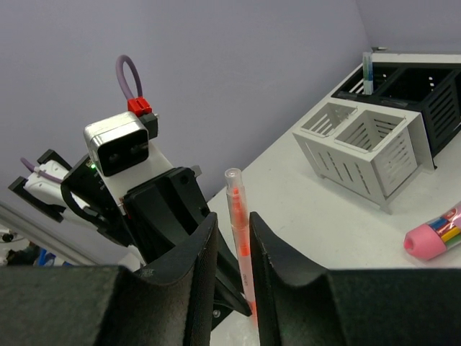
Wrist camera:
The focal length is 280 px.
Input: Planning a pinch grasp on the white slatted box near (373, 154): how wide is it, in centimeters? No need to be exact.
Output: 15 cm wide.
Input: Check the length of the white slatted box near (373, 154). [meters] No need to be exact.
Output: Maybe 0.21 m.
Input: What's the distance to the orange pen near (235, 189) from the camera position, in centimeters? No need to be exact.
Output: 12 cm.
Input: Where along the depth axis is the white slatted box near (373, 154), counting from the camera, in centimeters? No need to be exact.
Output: I'd estimate 40 cm.
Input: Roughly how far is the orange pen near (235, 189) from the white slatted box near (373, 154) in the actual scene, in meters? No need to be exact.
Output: That's roughly 0.34 m.
